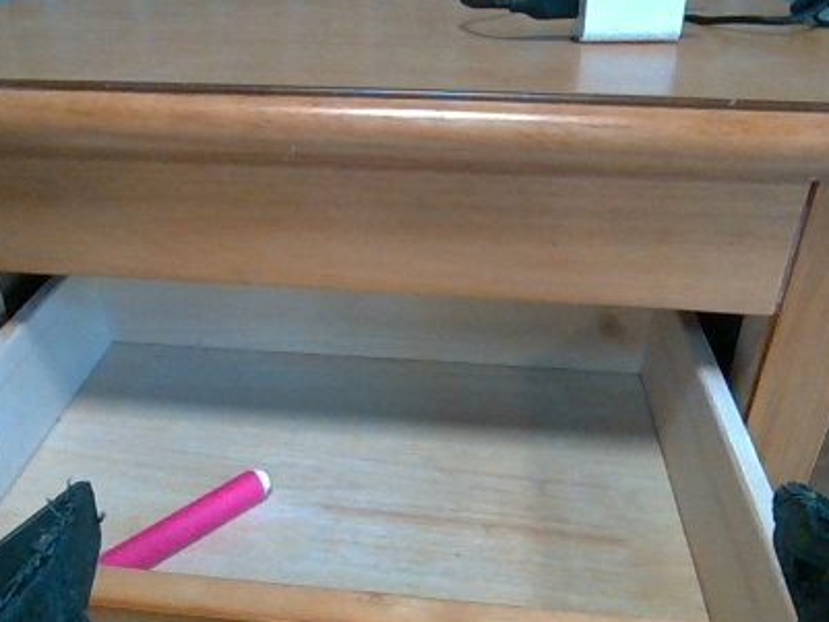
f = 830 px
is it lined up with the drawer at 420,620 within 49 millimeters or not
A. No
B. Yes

A

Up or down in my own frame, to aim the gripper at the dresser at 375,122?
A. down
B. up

A

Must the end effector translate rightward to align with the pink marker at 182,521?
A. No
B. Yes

A

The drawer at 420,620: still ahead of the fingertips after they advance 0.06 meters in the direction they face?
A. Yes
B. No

A

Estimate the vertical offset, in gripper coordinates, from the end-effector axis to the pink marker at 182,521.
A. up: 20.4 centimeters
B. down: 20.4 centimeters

B

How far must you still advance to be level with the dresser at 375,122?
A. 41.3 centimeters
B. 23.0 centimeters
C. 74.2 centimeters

B

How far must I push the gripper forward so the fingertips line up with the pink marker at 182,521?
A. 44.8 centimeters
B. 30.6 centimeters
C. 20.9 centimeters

C

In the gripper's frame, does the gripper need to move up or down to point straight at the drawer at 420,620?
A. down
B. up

A

